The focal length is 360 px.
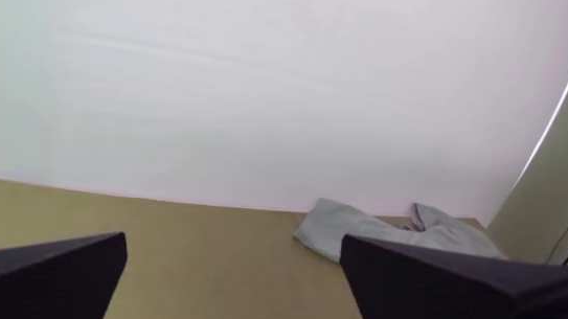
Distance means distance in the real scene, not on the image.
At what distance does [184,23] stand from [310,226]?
0.381 meters

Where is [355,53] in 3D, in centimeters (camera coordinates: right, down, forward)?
(10.8, -15.4, 51.3)

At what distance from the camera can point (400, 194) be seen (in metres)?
0.744

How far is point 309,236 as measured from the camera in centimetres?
58.3

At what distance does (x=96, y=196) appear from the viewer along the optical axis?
467 mm

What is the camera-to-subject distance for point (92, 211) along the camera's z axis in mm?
440

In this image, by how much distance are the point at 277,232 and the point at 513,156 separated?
2.476 feet

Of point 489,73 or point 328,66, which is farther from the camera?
point 489,73

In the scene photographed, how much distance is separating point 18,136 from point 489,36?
0.818 m

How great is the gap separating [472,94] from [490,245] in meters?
0.392

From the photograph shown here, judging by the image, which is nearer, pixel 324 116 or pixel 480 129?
pixel 324 116

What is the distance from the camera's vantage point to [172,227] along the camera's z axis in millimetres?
483

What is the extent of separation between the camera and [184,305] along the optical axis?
1.261 feet

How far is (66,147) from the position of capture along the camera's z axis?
42.6 centimetres

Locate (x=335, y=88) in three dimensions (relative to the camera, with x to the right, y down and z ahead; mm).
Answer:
(78, -106, 534)

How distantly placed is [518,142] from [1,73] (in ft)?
3.743

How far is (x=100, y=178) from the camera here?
47.2 cm

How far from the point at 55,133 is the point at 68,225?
4.90 inches

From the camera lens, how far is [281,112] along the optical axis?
1.718 ft

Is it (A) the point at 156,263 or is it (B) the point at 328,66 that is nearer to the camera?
(A) the point at 156,263

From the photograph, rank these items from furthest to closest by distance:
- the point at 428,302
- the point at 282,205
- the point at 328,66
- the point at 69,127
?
1. the point at 282,205
2. the point at 328,66
3. the point at 69,127
4. the point at 428,302

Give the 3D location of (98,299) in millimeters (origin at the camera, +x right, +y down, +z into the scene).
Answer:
(-47, 37, 80)

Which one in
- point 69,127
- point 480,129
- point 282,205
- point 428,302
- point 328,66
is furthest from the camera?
point 480,129
